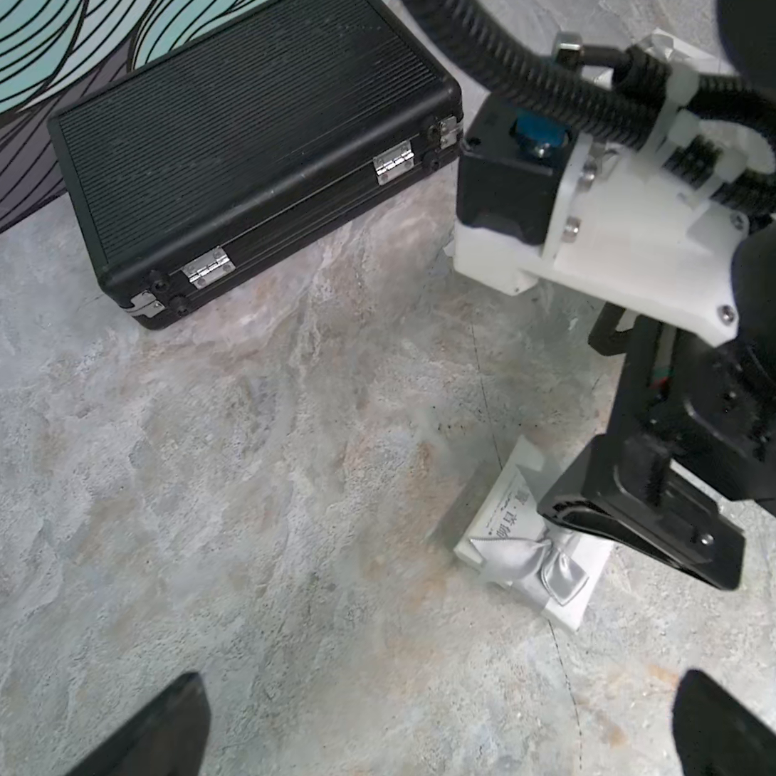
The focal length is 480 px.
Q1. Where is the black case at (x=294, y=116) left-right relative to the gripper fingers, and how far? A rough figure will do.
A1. 112 millimetres to the left

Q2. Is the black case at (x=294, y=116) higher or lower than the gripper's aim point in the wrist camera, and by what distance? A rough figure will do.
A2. 113 millimetres up

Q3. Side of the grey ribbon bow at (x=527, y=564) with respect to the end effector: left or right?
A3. right

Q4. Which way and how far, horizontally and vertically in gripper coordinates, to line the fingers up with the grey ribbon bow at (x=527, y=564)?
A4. 46 millimetres to the right / 91 millimetres down

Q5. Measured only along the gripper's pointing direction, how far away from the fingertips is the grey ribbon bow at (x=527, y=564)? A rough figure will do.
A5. 128 millimetres

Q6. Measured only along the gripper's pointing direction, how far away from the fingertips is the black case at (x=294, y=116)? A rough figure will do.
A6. 364 millimetres

